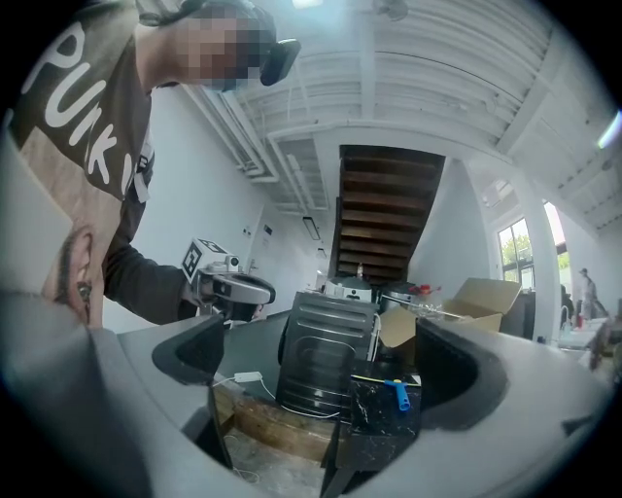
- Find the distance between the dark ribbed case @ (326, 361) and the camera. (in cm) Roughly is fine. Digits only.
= 76
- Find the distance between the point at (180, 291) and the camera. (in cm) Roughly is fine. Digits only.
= 22
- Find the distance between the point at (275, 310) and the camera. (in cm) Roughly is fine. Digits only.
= 314
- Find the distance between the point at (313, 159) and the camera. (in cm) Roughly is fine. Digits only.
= 189
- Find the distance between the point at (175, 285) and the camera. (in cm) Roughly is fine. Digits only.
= 21
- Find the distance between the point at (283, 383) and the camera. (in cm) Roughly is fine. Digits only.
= 75
